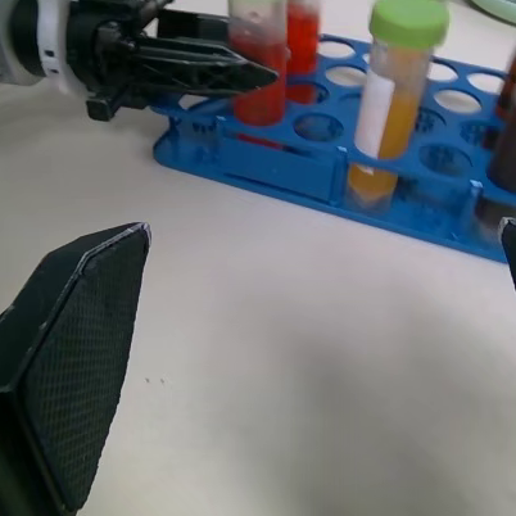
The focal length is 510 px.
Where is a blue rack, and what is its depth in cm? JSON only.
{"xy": [443, 181], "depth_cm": 25.1}
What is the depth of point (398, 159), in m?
0.26
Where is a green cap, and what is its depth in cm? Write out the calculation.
Position in the image: (408, 21)
Opposite edges: (371, 14), (447, 27)
Span in the image = √((447 − 371)² + (27 − 14)²) = 77 px
Physical span ≈ 3.3 cm
Distance from the camera = focal length × physical span ÷ span in the image = 510 × 3.3 ÷ 77 = 21.9 cm
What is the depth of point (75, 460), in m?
0.07
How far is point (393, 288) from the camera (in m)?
0.25
